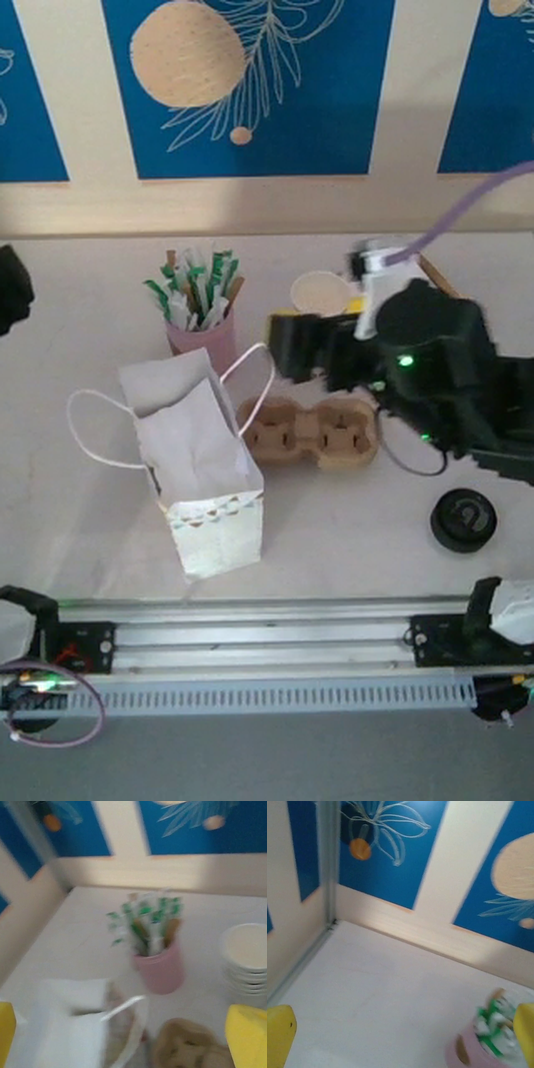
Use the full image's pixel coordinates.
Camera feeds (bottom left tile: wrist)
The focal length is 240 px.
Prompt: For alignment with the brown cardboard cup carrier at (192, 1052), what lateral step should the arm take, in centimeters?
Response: 13.3 right

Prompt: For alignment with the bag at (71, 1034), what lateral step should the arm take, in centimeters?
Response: 5.6 left

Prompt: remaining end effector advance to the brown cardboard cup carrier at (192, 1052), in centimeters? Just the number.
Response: 22.2

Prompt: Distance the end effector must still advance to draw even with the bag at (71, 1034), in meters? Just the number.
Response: 0.131

